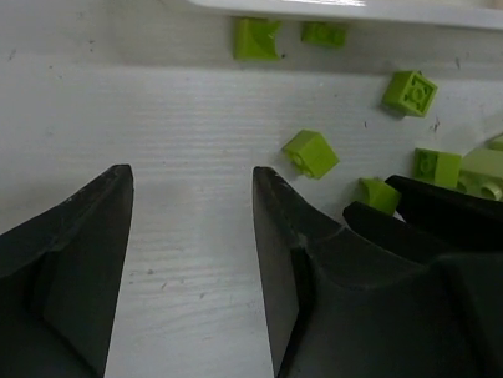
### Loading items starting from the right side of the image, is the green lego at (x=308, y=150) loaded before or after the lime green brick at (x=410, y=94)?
After.

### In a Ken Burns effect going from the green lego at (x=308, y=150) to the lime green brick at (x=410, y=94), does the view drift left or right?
Right.

